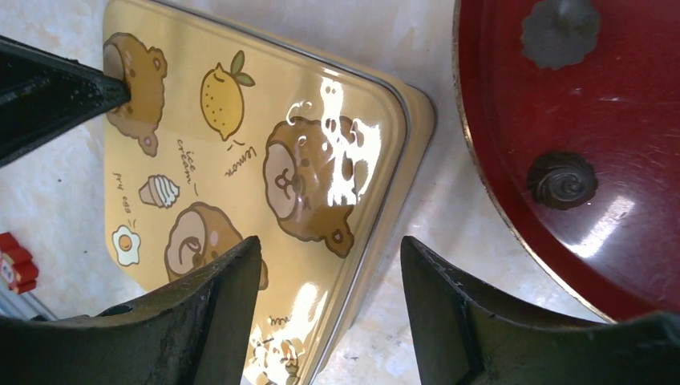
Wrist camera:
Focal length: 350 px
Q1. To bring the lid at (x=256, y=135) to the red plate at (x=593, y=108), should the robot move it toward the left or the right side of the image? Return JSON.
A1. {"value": "right"}

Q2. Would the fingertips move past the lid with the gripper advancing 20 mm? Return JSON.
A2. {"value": false}

